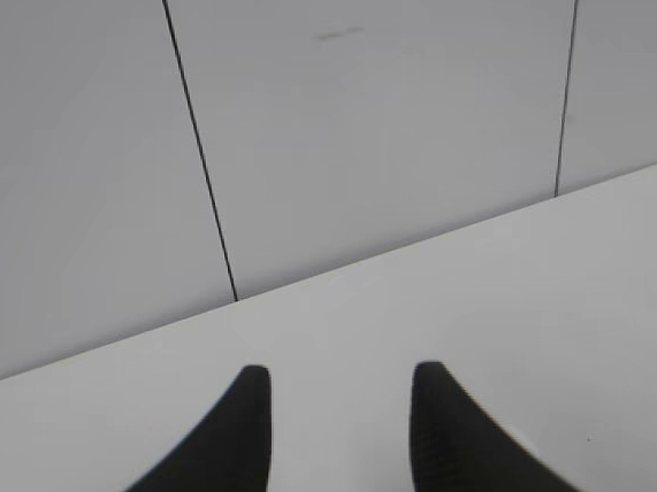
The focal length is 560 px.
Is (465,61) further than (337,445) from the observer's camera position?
Yes

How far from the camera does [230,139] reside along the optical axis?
1.589 feet

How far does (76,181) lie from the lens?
45.3 centimetres

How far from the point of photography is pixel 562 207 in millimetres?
606

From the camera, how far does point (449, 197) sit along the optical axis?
59.9 centimetres

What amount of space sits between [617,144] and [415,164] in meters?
0.26

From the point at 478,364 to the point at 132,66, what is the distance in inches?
13.71

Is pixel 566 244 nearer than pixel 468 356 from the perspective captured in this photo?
No

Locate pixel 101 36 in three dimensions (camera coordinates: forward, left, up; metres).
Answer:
(0.415, 0.166, 0.154)

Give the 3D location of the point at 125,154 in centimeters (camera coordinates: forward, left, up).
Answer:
(45.8, 16.4, 7.4)

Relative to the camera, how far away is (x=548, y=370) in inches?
16.60

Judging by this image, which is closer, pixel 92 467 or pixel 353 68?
pixel 92 467

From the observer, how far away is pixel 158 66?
1.436 ft

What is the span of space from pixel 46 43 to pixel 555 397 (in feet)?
1.44

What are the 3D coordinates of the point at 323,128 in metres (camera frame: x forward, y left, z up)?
(0.513, 0.004, 0.107)

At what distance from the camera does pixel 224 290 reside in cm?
55.0

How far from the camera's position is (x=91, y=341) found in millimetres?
521

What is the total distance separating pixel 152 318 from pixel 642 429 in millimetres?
406

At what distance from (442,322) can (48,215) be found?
0.33 m

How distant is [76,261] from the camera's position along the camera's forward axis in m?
0.48

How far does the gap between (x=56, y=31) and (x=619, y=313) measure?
0.48 meters
